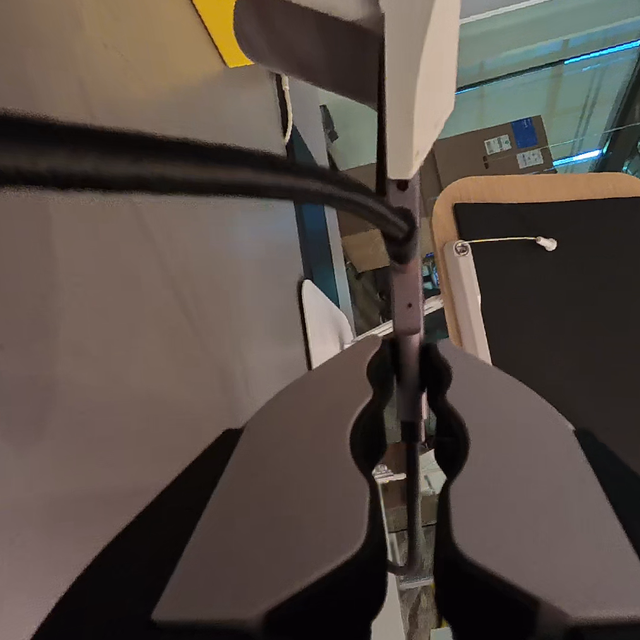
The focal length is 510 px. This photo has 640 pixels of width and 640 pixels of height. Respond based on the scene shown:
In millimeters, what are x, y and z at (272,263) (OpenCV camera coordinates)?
(-28, -38, 405)

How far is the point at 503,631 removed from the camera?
0.06 m

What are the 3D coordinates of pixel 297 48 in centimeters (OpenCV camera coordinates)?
(-0.3, -7.7, 16.1)

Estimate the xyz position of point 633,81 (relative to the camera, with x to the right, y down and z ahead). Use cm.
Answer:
(278.1, -205.7, 422.0)

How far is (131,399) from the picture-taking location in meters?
0.21

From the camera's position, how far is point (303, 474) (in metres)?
0.09

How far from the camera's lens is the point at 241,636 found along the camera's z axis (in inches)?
2.42

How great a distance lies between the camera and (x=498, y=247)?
41.2cm

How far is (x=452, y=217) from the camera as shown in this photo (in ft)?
1.39

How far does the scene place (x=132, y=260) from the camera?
23.8cm

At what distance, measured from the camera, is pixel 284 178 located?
6.6cm

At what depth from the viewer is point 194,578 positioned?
0.07 m
